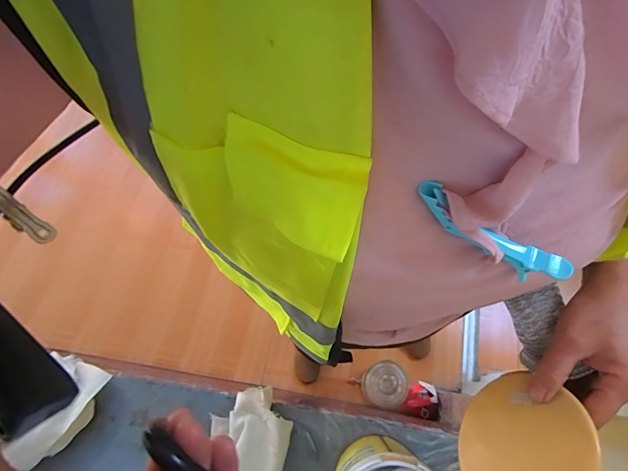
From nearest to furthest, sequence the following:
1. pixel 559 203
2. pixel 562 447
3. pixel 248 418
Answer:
pixel 559 203
pixel 562 447
pixel 248 418

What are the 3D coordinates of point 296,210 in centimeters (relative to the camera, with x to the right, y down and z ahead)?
(-0.8, -1.2, 17.8)

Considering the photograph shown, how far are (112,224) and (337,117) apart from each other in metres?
1.562

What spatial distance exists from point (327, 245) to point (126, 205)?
157.1cm

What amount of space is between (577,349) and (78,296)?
156.0 centimetres

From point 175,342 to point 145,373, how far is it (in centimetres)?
13.3

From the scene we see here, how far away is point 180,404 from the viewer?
0.575 m

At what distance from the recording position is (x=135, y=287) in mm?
1485

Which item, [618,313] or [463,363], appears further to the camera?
[463,363]

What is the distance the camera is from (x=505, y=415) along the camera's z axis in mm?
314

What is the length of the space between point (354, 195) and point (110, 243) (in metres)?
1.543

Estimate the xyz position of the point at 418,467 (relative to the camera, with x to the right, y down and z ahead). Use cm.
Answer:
(10.2, 22.6, 34.1)

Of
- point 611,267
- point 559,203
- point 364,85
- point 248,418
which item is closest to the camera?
point 364,85

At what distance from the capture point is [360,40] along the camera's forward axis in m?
0.138

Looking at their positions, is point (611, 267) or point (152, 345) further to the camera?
point (152, 345)

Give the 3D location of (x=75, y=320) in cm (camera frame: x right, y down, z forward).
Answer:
(-83.6, 30.3, 138.4)

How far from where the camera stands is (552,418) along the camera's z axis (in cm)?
28.1

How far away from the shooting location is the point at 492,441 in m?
0.309

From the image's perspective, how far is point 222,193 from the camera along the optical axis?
0.659 ft

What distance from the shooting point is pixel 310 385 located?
127.9 cm

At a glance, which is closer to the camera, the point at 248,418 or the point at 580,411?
the point at 580,411

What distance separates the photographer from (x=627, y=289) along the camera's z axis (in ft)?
0.923

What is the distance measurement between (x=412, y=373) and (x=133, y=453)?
0.969 metres
